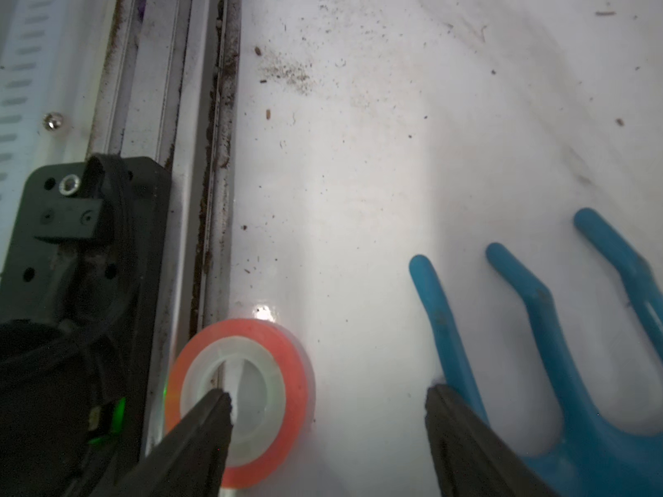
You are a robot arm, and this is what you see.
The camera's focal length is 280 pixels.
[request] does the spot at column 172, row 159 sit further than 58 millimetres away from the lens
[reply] Yes
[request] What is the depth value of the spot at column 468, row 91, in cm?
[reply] 12.3 centimetres
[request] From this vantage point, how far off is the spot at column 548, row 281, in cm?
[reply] 10.2 centimetres
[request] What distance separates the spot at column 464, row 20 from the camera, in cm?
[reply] 13.2 centimetres
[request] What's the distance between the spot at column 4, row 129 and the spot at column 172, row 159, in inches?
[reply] 4.1 inches
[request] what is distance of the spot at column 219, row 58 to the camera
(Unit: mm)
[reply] 144 millimetres
